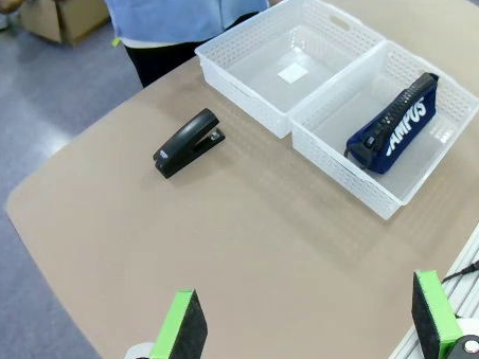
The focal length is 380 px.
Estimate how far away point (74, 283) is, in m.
0.481
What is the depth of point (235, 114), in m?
0.650
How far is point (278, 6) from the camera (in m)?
0.705
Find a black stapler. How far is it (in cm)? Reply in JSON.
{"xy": [197, 136], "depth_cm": 56.6}
